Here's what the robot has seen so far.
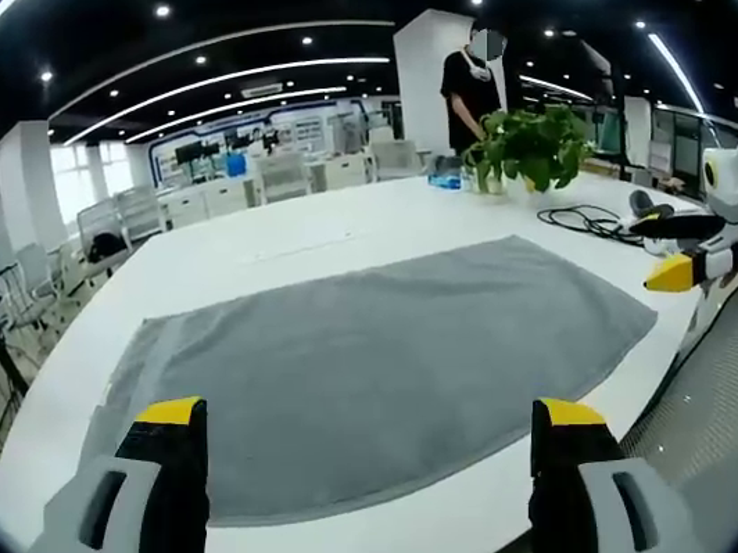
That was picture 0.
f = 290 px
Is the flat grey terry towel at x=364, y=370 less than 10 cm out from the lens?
no
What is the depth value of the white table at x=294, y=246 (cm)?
about 59.4 cm
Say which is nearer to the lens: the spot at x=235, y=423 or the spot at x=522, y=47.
the spot at x=235, y=423
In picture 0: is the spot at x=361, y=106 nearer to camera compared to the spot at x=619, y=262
no
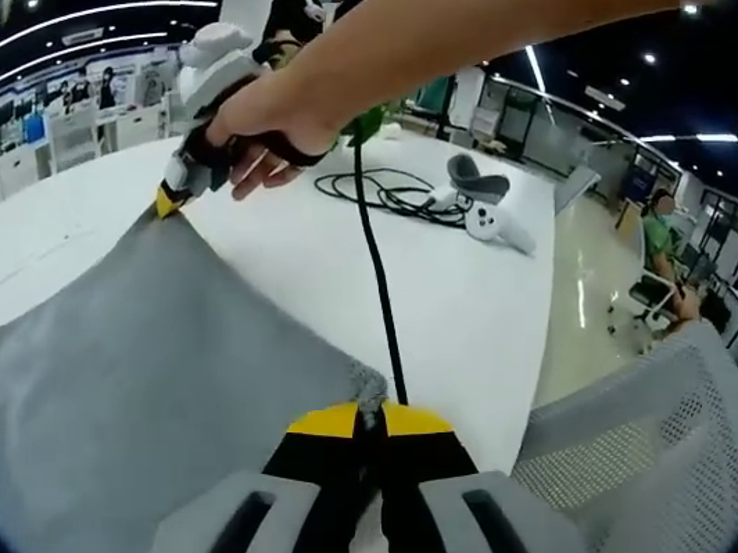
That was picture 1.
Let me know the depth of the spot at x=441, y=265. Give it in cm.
about 38.3 cm
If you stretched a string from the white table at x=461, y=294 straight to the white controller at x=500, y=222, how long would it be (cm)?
about 19.6 cm
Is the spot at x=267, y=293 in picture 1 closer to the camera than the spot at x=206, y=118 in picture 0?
yes
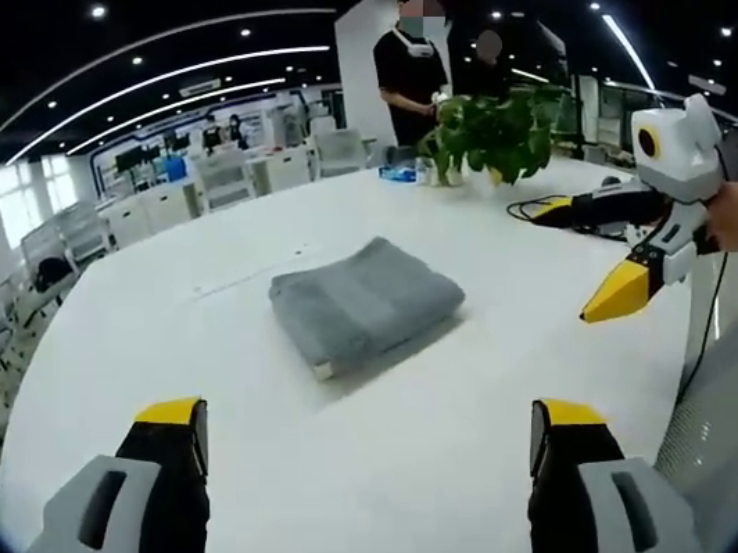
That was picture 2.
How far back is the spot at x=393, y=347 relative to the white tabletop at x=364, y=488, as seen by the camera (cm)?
about 12.9 cm
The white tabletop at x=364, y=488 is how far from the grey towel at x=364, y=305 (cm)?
about 18.5 cm
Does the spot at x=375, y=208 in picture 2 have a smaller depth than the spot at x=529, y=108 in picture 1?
yes
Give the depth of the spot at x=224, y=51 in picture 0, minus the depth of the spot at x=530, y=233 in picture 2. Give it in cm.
249.0 cm
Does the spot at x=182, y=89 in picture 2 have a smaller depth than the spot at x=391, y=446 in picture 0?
no
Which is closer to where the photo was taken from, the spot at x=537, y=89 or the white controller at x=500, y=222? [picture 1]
the white controller at x=500, y=222
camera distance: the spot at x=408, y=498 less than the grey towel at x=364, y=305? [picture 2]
yes
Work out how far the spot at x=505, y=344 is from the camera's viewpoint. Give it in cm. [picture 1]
about 27.7 cm
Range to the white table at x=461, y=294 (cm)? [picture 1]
about 33.6 cm
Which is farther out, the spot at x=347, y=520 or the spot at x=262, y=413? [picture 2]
the spot at x=262, y=413
